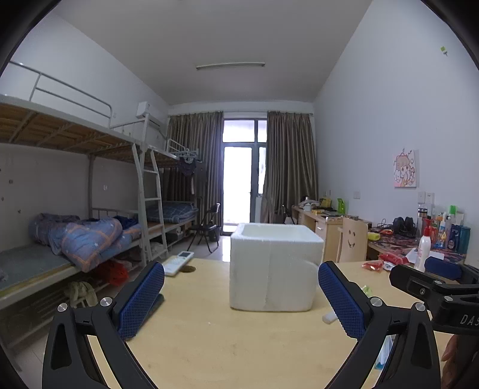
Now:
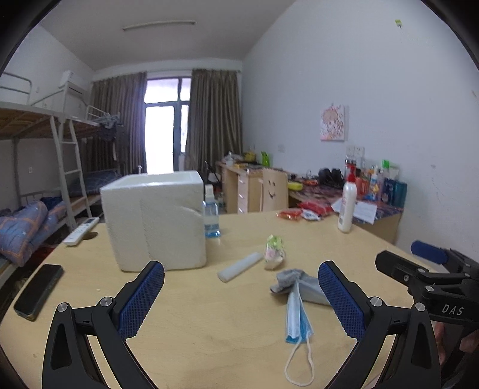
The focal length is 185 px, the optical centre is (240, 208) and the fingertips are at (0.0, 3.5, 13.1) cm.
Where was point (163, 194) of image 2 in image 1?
[292, 248]
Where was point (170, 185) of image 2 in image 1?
[299, 242]
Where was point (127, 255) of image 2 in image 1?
[243, 296]
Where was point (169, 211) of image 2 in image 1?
[296, 263]
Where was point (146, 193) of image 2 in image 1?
[277, 246]
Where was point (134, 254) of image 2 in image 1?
[252, 296]
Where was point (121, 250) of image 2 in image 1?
[239, 292]
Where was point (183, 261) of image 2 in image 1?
[294, 304]
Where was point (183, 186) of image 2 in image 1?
[312, 245]
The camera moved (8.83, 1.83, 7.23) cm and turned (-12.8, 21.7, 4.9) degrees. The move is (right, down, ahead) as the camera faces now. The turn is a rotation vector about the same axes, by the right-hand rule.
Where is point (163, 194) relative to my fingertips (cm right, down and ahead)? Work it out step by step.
Match in image 1: (292, 248)
Lens distortion: too large to triangulate
Estimated depth ≈ 26.5 cm
Right of the camera ≈ -11.8 cm
Down from the camera ≈ -2.2 cm
Offset = (right, down, depth) - fingertips = (-11.8, -2.2, 26.5) - (0.0, 3.5, 13.1) = (-11.8, -5.7, 13.4) cm
Would closing now pinch that exact spot? no
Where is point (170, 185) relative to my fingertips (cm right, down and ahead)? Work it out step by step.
Match in image 1: (299, 242)
Lens distortion: too large to triangulate
Estimated depth ≈ 26.5 cm
Right of the camera ≈ -10.6 cm
Down from the camera ≈ -3.4 cm
Offset = (right, down, depth) - fingertips = (-10.6, -3.4, 26.5) - (0.0, 3.5, 13.1) = (-10.6, -6.9, 13.4) cm
Would closing now pinch that exact spot? no
